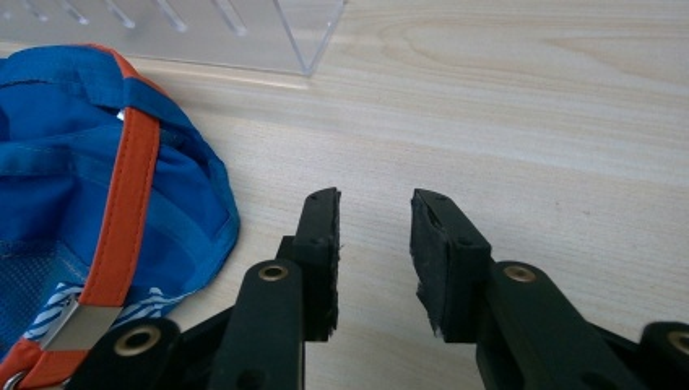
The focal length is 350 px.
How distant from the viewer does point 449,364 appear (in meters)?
0.119

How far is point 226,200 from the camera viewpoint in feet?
0.539

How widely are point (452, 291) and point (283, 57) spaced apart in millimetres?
149

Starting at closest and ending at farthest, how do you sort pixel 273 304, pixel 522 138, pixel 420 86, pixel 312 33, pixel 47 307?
1. pixel 273 304
2. pixel 47 307
3. pixel 522 138
4. pixel 420 86
5. pixel 312 33

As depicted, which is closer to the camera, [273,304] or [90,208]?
[273,304]

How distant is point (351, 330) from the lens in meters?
0.130

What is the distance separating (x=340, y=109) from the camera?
0.176 meters

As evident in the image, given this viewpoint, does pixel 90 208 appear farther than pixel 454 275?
Yes

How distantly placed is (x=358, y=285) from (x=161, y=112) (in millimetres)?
118

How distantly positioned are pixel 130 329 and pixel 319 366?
0.276 ft

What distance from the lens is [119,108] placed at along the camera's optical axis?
0.531ft

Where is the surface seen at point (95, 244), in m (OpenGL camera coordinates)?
(-0.108, -0.021, -0.153)

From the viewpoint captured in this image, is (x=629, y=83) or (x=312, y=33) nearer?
(x=629, y=83)

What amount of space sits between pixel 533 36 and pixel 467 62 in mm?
34

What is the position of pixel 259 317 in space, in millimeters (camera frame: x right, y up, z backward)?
(-14, -20, -59)

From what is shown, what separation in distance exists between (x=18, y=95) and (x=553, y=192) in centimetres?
23.9

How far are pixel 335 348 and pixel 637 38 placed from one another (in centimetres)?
18.7

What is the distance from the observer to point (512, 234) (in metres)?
0.133

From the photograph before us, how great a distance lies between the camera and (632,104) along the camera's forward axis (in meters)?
0.145

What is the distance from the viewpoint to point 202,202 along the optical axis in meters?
0.155

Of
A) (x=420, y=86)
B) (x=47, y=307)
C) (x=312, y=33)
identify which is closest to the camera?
(x=47, y=307)

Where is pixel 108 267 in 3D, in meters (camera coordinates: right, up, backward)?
(-0.087, -0.026, -0.129)

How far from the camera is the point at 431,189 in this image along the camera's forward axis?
148 mm
